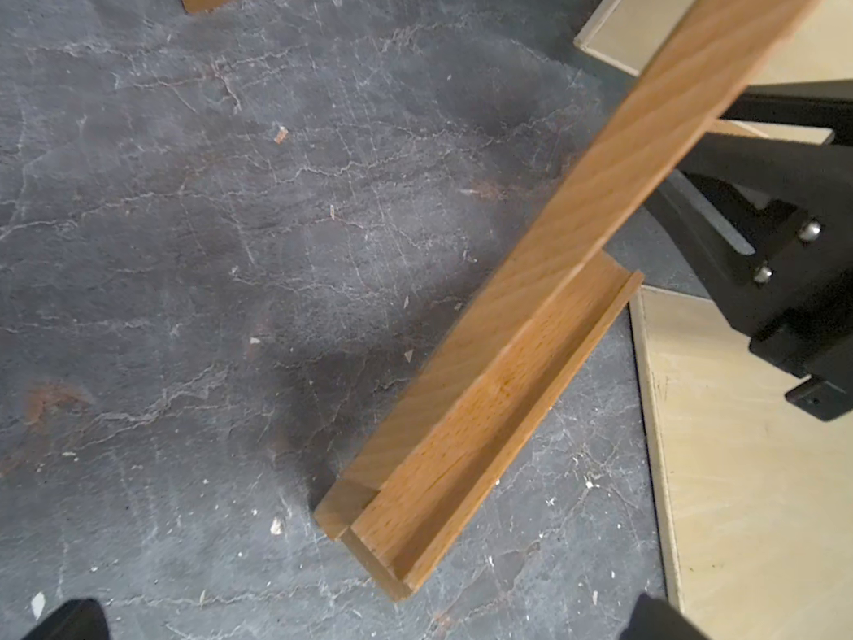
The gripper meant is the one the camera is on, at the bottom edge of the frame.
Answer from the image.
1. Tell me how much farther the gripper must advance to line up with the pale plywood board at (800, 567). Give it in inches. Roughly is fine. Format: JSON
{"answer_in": 8}
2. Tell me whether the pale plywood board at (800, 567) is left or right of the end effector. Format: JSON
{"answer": "right"}
